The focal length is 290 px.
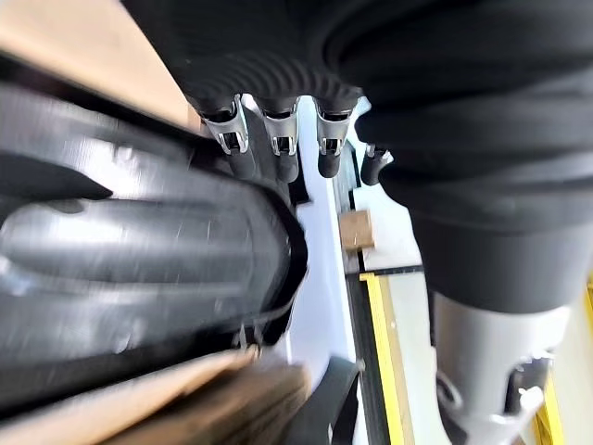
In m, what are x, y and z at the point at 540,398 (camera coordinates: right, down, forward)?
(0.055, 0.037, 0.067)

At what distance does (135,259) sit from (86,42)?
0.382ft

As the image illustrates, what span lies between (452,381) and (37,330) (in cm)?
16.3

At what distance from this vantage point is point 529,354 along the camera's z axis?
6.2cm

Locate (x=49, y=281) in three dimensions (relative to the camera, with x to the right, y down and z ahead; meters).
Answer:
(-0.117, 0.019, 0.134)

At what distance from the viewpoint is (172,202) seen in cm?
18.6

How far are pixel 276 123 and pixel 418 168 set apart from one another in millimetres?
100

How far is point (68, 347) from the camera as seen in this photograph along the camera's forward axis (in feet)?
0.443

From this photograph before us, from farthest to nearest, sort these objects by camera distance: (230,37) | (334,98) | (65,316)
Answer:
1. (65,316)
2. (334,98)
3. (230,37)

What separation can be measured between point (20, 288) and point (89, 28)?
13.6cm

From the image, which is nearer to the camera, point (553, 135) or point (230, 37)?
point (553, 135)

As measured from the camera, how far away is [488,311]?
2.41 inches

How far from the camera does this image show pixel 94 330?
14.4cm

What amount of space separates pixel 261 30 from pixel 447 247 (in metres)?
0.060

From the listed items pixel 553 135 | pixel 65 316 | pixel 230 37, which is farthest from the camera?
pixel 65 316

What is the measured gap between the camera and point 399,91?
0.053m

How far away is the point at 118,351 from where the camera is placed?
0.498ft

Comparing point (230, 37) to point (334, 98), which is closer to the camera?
point (230, 37)

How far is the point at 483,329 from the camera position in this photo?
6.4 cm

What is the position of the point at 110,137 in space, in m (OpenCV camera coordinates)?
(-0.105, -0.056, 0.160)

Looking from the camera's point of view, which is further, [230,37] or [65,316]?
[65,316]

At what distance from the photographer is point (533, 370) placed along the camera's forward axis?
0.210 feet

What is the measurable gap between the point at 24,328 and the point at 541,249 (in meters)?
0.181
